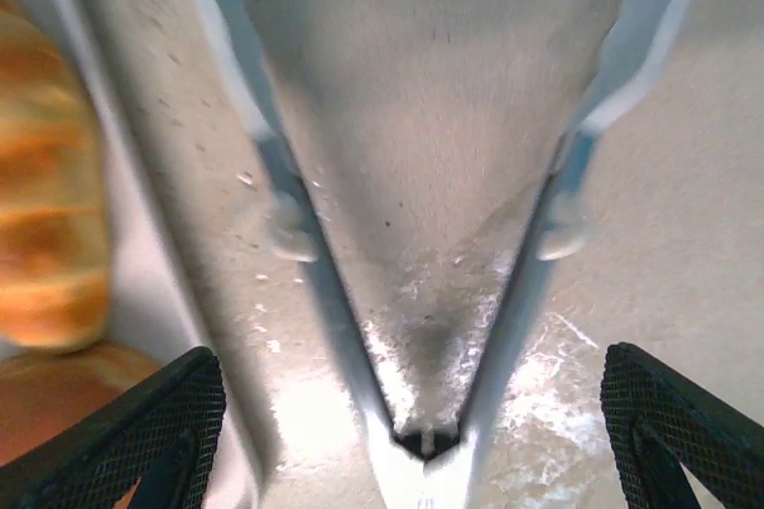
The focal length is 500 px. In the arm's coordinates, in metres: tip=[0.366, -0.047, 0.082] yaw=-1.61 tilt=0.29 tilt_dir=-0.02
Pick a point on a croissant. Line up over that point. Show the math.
Croissant: pixel (54, 236)
Going straight down, the gripper lands at: (414, 247)
Error right in the image: about -0.113 m
Error up in the image: about 0.012 m
Image right, in the arm's axes = (cos(yaw), sin(yaw)) = (cos(-1.61), sin(-1.61)) = (-0.039, -0.999)
Image up, in the arm's axes = (-sin(yaw), cos(yaw)) = (0.999, -0.039)
Move = error right * image right + error up * image up = -0.113 * (-0.039, -0.999) + 0.012 * (0.999, -0.039) = (0.016, 0.112) m
New position = tip + move = (0.366, -0.047) + (0.016, 0.112) = (0.382, 0.065) m
Length of the move = sqrt(0.016^2 + 0.112^2) = 0.113 m
Lined up before moving (within 0.02 m)? 0.113 >= 0.02, so no
